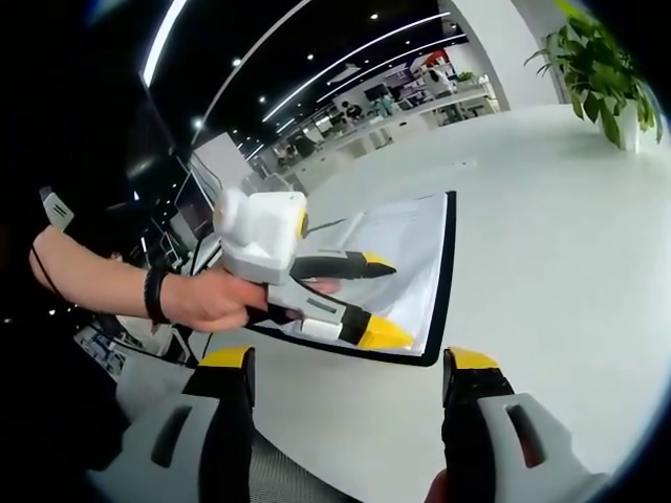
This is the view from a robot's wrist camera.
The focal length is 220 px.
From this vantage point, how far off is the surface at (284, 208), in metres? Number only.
0.165

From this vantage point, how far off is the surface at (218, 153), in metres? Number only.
3.870

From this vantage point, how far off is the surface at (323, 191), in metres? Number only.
0.919

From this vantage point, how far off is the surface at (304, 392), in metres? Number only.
0.211

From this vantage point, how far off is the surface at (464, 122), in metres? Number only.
0.739

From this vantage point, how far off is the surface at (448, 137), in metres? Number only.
0.649

